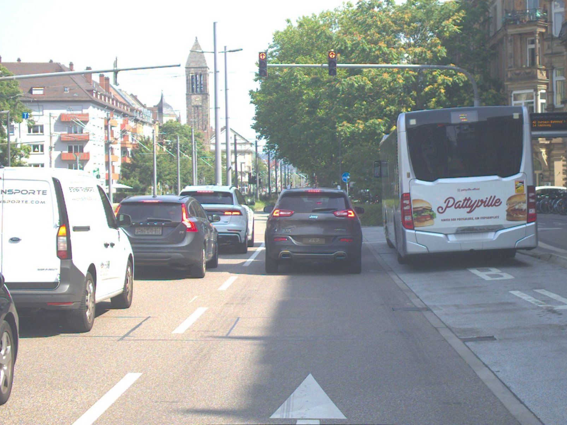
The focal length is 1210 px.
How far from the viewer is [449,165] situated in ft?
73.6

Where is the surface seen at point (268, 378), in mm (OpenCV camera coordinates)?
(-127, 1372, 10106)

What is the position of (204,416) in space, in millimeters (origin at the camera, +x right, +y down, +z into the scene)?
(-542, 1387, 8315)

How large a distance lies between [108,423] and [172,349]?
150 inches

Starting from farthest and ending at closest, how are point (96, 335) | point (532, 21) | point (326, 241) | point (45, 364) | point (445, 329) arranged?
point (532, 21) → point (326, 241) → point (445, 329) → point (96, 335) → point (45, 364)

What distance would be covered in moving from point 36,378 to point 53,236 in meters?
2.73

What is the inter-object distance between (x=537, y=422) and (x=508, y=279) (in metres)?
12.2

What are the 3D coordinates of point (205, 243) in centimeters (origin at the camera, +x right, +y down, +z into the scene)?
(-135, 54, 2117)

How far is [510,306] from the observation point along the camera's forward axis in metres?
15.9

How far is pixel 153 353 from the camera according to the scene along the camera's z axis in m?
11.7

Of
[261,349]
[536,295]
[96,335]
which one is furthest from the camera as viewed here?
[536,295]

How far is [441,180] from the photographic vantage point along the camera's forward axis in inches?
879

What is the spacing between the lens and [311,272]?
2295cm

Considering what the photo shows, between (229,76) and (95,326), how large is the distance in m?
48.8

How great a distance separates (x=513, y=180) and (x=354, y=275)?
3.41m

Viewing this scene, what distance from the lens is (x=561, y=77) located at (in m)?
63.5

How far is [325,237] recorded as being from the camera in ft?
73.3

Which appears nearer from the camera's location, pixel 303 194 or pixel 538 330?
pixel 538 330

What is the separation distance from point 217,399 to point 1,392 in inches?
63.9

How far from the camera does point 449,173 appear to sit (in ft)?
73.6

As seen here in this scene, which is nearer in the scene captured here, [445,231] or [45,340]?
[45,340]

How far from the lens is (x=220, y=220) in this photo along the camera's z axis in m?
23.6

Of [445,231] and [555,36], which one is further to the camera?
[555,36]
